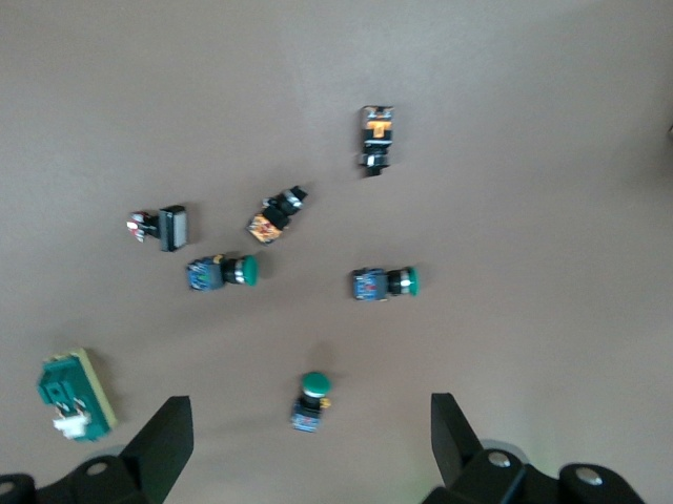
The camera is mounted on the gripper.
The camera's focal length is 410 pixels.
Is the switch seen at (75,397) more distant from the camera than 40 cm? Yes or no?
yes

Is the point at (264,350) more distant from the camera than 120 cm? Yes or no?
no

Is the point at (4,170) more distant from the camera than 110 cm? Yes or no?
no

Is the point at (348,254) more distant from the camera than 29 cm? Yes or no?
yes

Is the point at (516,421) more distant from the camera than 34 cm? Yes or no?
yes

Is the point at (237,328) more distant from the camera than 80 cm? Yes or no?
no

